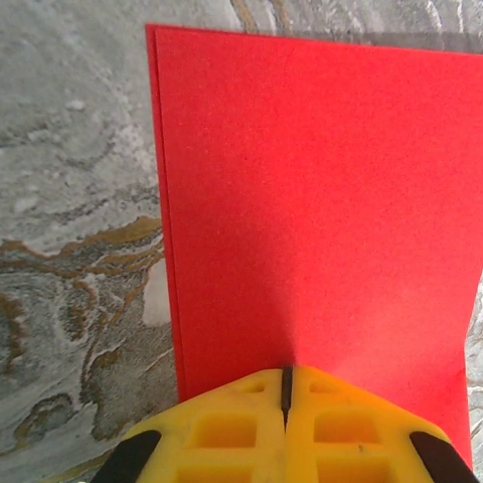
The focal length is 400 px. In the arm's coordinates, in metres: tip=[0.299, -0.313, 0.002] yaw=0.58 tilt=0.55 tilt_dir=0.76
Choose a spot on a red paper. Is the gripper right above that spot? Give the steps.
Red paper: pixel (331, 173)
Spot straight below the gripper: (282, 389)
Error right in the picture ≈ 0.010 m
Error up in the picture ≈ 0.051 m
Picture right, in the arm's axes = (cos(yaw), sin(yaw)) = (cos(0.58), sin(0.58)) = (0.836, 0.548)
Picture up, in the arm's axes = (-sin(yaw), cos(yaw)) = (-0.548, 0.836)
Move = error right × picture right + error up × picture up = 0.010 × (0.836, 0.548) + 0.051 × (-0.548, 0.836) = (-0.020, 0.048) m
Goal = tip + move = (0.299, -0.313) + (-0.020, 0.048) = (0.279, -0.265) m
Distance to move = √((-0.020)² + 0.048²) = 0.052 m
Lined up (within 0.02 m)? 0.052 ≥ 0.02, so no
